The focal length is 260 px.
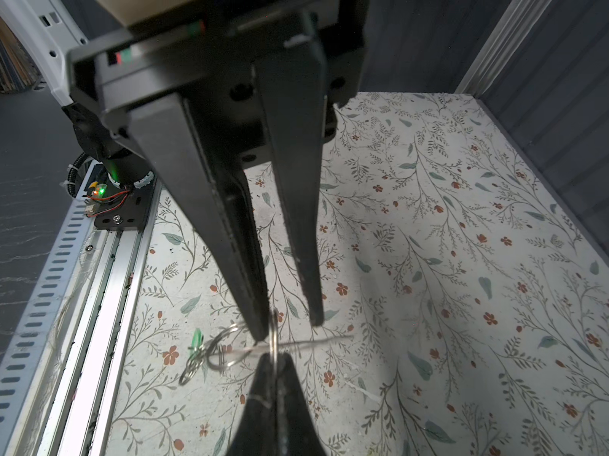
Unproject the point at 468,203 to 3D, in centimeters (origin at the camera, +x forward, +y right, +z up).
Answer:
(48.6, 28.5, 4.2)

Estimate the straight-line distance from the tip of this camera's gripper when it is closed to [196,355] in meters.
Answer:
0.25

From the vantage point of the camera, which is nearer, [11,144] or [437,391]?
[437,391]

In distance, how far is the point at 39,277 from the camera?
29.9 cm

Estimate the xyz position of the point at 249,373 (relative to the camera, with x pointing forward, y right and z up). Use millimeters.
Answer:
(293, -65, -157)

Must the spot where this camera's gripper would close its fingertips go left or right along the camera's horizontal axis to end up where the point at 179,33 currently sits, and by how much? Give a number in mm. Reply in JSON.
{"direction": "left", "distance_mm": 26}

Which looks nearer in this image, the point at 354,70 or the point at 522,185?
the point at 354,70

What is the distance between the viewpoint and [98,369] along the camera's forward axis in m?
0.27

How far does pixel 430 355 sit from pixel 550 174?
1.578 feet

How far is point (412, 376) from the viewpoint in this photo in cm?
32.4

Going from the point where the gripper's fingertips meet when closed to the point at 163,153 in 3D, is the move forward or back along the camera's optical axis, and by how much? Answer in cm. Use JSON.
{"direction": "back", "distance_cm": 2.2}

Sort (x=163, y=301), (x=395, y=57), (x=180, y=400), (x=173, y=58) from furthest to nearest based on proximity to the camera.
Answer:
(x=395, y=57)
(x=163, y=301)
(x=180, y=400)
(x=173, y=58)

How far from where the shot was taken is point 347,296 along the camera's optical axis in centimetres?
36.0

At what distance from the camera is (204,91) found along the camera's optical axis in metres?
0.08

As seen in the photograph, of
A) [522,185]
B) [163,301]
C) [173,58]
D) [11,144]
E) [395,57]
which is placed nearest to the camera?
[173,58]

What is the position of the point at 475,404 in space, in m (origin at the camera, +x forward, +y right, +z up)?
(0.320, 0.192, -0.188)

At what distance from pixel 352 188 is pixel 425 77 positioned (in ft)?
1.39

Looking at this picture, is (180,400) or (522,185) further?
(522,185)

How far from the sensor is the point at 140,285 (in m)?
0.32

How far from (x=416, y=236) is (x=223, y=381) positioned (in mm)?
339

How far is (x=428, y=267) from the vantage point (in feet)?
1.33

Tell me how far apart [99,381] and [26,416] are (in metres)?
0.07

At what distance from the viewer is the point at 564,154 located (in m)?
0.55

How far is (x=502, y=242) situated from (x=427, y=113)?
322 millimetres

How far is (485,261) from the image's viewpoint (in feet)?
1.40

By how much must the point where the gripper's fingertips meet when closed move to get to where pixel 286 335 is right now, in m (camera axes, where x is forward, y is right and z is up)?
(0.225, -0.013, -0.077)

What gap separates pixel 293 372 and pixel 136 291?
32.1 cm
